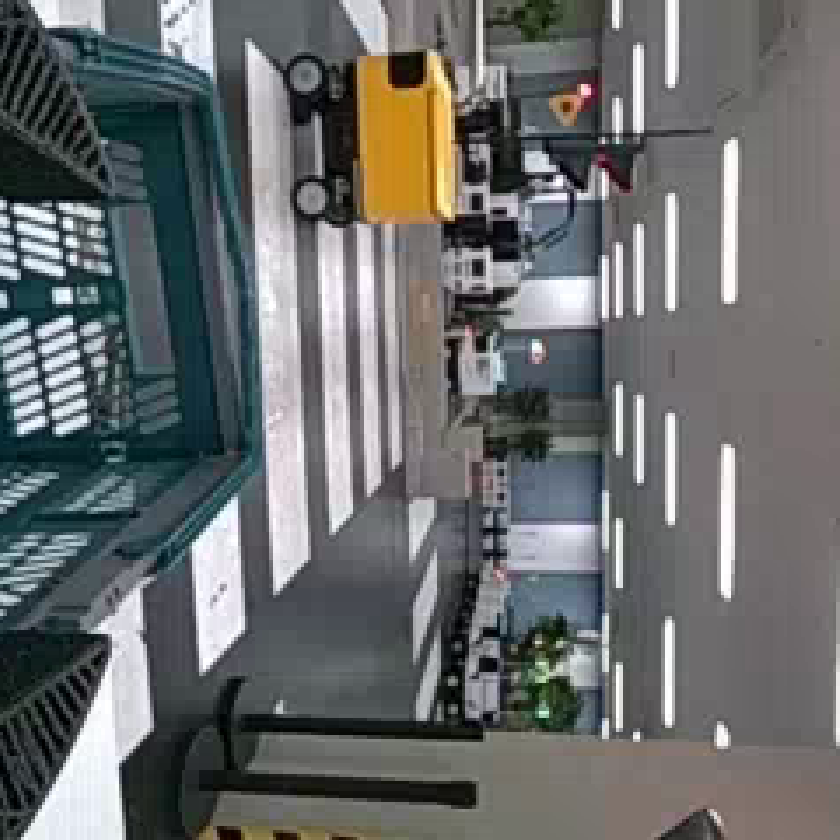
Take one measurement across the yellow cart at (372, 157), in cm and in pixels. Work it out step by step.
True size: about 70.6 cm
Edge pixels: (368, 58), (375, 223)
Size in pixels = sqrt((375 - 368)^2 + (223 - 58)^2) = 165 px
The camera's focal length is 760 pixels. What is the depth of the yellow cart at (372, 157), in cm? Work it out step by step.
Distance = focal length * true size / size in pixels = 760 * 70.6 / 165 = 325.2 cm
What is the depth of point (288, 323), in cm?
338.9
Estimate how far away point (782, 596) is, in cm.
486.0
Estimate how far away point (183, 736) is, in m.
2.33
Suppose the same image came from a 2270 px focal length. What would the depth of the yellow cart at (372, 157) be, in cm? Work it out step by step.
Distance = focal length * true size / size in pixels = 2270 * 70.6 / 165 = 971.3 cm
